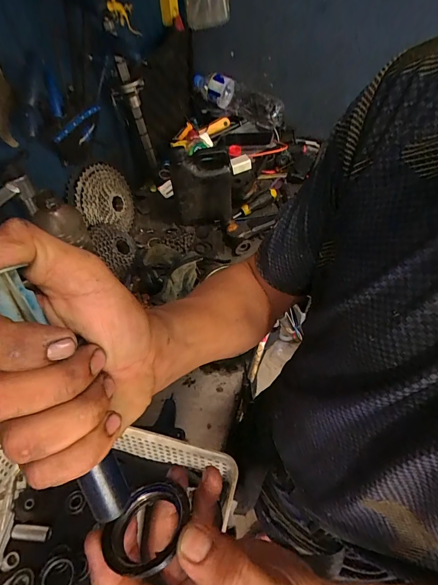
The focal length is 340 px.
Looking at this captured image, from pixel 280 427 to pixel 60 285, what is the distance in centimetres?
29.9

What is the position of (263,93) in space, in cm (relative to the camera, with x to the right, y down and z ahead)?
(12.4, -55.4, 93.0)

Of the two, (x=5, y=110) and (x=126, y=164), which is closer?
(x=5, y=110)

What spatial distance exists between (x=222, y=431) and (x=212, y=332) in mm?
300

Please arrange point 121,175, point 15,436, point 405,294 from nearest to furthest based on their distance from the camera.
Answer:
point 15,436 → point 405,294 → point 121,175

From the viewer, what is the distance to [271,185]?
92.0cm

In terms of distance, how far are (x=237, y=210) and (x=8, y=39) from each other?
20.92 inches

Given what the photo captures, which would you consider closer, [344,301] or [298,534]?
[344,301]

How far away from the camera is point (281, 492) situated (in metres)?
0.405

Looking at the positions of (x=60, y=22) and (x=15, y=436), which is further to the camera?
(x=60, y=22)

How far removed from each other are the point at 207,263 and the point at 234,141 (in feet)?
1.345

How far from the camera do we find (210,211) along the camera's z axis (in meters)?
0.794

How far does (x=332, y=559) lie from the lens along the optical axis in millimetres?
355

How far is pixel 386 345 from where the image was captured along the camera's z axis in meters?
0.227

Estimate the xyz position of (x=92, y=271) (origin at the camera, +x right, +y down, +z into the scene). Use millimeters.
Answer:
(-64, -11, 169)

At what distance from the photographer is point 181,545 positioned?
6.60 inches

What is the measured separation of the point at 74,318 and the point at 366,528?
1.020 ft

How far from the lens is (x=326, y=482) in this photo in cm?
31.2

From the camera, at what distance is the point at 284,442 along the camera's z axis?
14.60 inches

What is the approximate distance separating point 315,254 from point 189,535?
9.22 inches

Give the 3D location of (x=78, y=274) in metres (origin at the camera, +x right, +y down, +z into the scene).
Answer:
(-0.069, -0.009, 0.164)

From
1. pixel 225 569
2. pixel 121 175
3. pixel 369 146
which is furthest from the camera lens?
pixel 121 175

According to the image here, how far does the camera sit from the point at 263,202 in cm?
85.1
